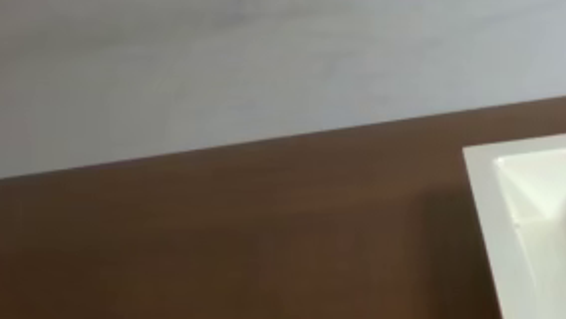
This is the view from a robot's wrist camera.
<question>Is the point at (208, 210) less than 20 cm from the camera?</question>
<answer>No</answer>
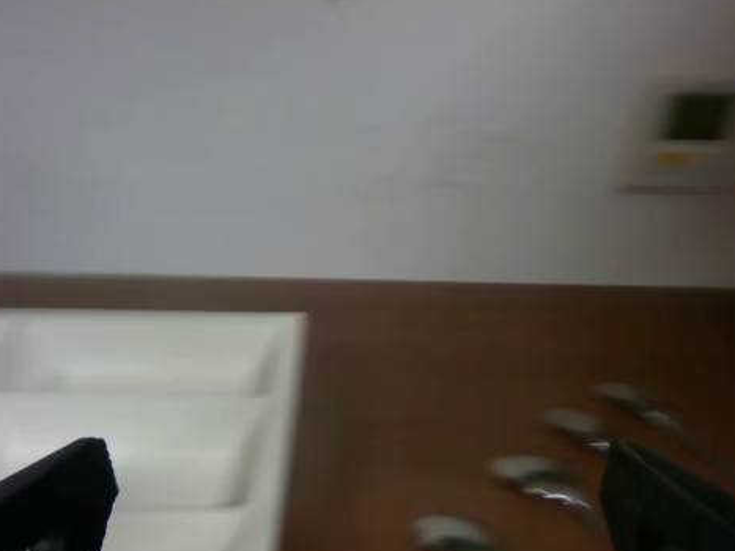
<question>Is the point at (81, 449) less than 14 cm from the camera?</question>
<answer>Yes</answer>
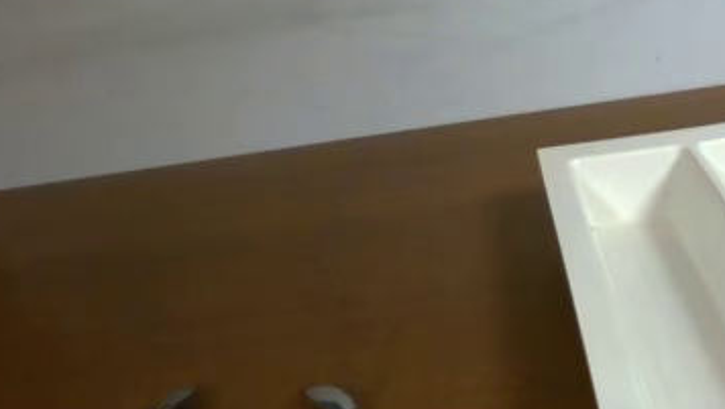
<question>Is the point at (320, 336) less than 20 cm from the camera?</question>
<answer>No</answer>
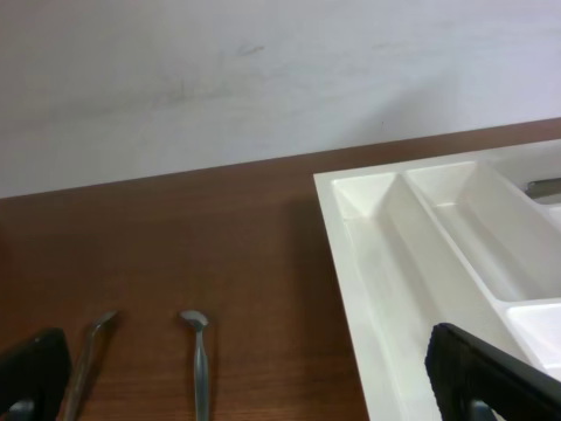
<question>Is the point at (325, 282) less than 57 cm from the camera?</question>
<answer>Yes</answer>
